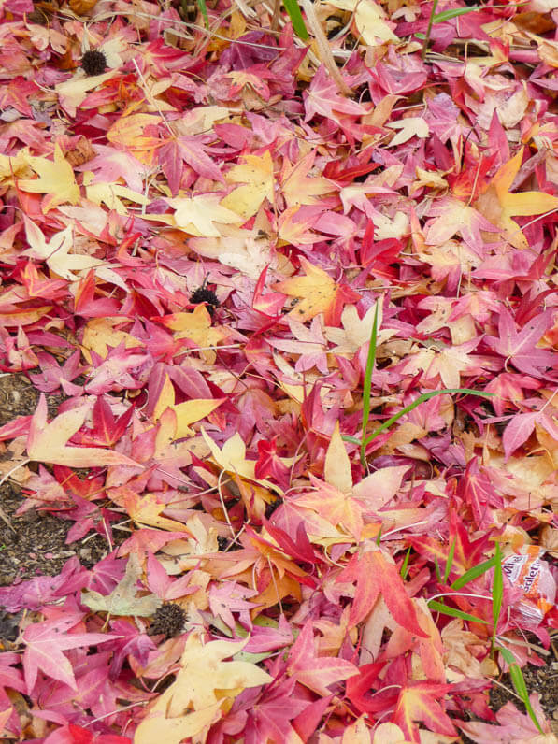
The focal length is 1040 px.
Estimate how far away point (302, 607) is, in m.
0.93
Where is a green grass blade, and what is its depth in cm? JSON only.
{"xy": [369, 384], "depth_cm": 94.8}
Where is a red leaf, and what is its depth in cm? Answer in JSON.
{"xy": [53, 649], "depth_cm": 85.2}
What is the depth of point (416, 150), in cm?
122.7
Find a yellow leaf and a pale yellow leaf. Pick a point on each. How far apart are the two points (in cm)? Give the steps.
Yellow leaf: at (199, 691), depth ≈ 83.4 cm
Pale yellow leaf: at (202, 214), depth ≈ 111.0 cm
Gap in the image plane ≈ 42.3 cm
Depth gap = 111.0 - 83.4 = 27.6 cm
Total distance = sqrt(gap in the image plane^2 + depth gap^2) = sqrt(42.3^2 + 27.6^2) = 50.5 cm
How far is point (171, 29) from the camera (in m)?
1.26
